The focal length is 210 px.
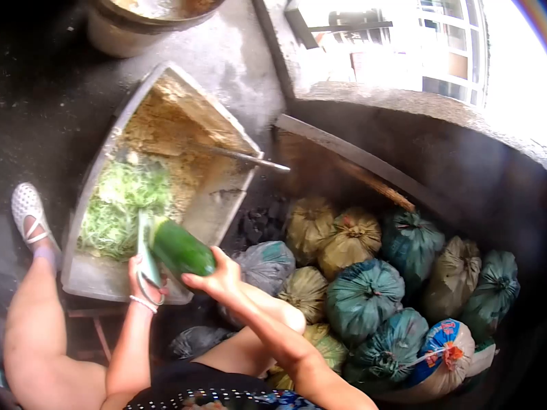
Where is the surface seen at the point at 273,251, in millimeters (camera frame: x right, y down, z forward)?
(1, 197, 878)

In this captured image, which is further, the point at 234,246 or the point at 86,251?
the point at 234,246

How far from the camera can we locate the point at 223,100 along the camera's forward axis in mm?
603

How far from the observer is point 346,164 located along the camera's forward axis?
894 mm

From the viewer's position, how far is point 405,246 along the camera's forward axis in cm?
75.7

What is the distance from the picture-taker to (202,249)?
0.401 meters

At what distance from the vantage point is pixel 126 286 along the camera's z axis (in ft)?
1.250

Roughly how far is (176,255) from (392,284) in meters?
0.722

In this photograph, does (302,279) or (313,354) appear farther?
(302,279)

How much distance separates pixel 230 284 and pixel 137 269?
7.35 inches

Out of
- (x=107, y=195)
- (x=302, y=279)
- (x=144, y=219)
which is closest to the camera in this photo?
(x=107, y=195)

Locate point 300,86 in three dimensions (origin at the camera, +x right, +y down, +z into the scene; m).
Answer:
(0.133, -0.538, 0.849)

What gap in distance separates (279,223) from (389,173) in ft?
1.887

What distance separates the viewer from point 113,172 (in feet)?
1.230

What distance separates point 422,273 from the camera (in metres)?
0.696

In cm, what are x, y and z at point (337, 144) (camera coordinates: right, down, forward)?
(25.5, -23.5, 78.1)

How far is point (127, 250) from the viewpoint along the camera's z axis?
464 millimetres

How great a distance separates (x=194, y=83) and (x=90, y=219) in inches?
14.57

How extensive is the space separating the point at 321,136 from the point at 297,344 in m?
0.727

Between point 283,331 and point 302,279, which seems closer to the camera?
point 283,331

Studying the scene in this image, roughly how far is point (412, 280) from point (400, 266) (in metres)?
0.098

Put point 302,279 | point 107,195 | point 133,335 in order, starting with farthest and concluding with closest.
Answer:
point 302,279, point 107,195, point 133,335

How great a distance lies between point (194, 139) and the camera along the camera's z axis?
511 millimetres
